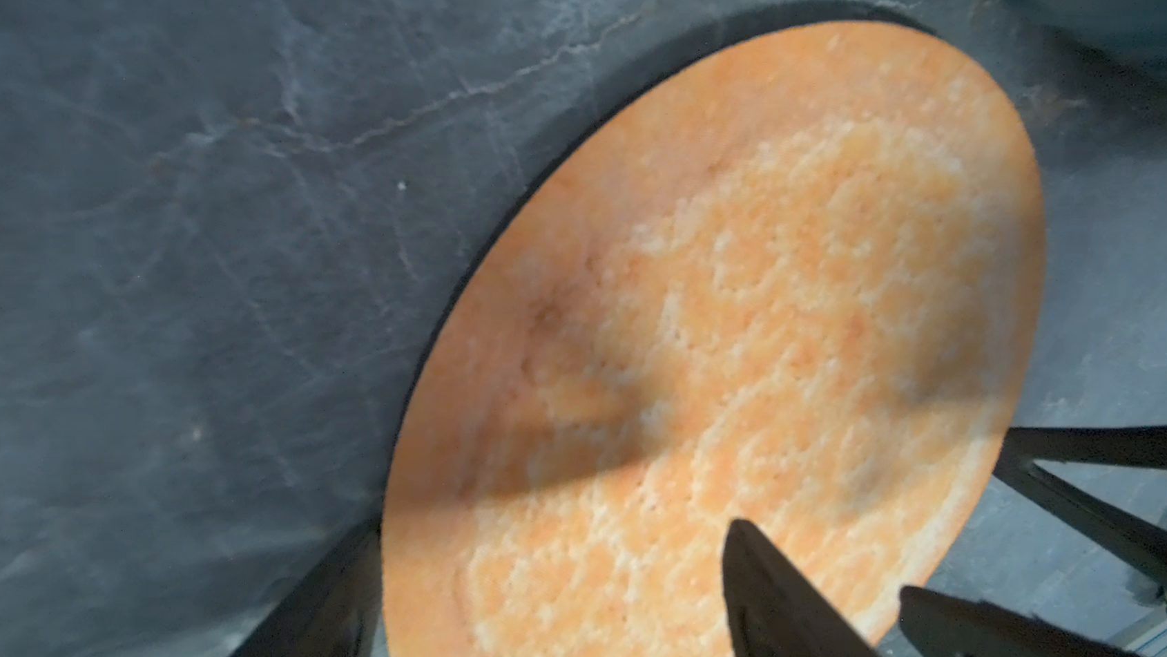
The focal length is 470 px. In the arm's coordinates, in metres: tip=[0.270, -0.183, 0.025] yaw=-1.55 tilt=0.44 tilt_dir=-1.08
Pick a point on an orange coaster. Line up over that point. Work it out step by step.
Orange coaster: pixel (739, 325)
Spot straight below the gripper: (527, 529)
Offset right in the image ≈ 0.052 m
Offset up in the image ≈ 0.038 m
Image right, in the arm's axes = (cos(yaw), sin(yaw)) = (cos(-1.55), sin(-1.55)) = (0.021, -1.000)
Image up, in the arm's axes = (-sin(yaw), cos(yaw)) = (1.000, 0.021)
Move = offset right · image right + offset up · image up = 0.052 · (0.021, -1.000) + 0.038 · (1.000, 0.021) = (0.039, -0.051) m
Goal = tip + move = (0.270, -0.183) + (0.039, -0.051) = (0.309, -0.234) m
Length of the move = √(0.039² + (-0.051)²) = 0.064 m
Already lined up (within 0.02 m)? 0.064 ≥ 0.02, so no
